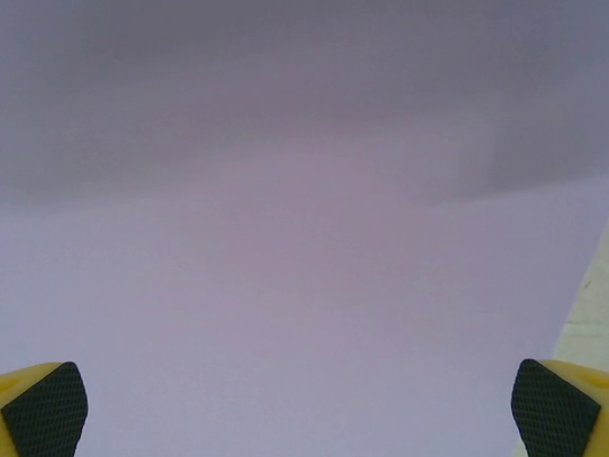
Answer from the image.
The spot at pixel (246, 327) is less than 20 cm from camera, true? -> Yep.
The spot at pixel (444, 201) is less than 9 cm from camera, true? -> Nope.
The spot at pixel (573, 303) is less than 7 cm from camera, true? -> Nope.
